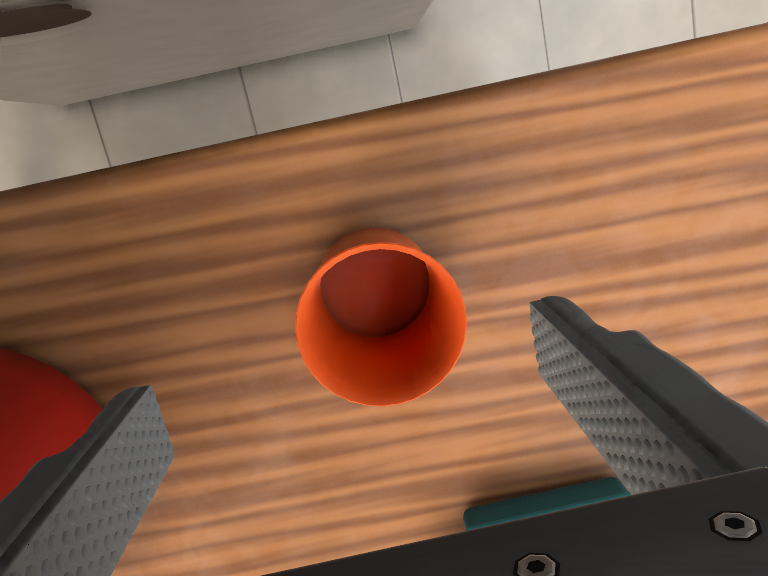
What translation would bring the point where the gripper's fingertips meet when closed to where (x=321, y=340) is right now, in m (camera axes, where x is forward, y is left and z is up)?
(0.247, 0.033, -0.009)

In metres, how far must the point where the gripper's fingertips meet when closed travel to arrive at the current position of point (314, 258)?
0.307

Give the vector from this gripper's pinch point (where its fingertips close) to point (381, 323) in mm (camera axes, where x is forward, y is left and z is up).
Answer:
(313, -8, -1)

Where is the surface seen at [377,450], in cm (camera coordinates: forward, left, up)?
(52.6, 0.5, -13.7)

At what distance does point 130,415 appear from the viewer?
0.163 metres

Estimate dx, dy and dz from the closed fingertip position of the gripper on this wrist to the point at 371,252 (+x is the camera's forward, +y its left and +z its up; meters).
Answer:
(0.298, -0.001, 0.054)

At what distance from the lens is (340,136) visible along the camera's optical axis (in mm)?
462

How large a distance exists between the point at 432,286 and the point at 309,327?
4.44 inches

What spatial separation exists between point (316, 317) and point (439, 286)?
0.090m

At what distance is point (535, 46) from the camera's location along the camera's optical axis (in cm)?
123.9

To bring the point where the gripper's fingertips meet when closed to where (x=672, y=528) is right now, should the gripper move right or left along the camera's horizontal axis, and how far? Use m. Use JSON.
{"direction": "right", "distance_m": 0.040}

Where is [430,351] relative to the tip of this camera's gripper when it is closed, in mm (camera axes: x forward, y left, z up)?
(245, -42, -17)

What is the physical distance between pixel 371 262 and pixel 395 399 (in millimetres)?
126

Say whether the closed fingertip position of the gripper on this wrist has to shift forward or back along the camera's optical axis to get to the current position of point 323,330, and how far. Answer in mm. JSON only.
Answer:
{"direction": "forward", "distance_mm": 266}

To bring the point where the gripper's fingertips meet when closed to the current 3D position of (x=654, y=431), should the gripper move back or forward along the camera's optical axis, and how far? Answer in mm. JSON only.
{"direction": "back", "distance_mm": 77}

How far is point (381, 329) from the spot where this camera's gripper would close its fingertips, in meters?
0.314

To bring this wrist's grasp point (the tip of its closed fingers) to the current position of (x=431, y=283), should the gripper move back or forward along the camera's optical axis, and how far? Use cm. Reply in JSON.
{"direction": "forward", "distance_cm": 29.6}

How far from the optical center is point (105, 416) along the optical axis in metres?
0.161

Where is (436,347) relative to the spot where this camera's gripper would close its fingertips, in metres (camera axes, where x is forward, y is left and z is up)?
(0.240, -0.046, -0.013)

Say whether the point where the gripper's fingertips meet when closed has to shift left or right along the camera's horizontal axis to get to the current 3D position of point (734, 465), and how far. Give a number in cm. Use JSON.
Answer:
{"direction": "right", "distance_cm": 6.0}
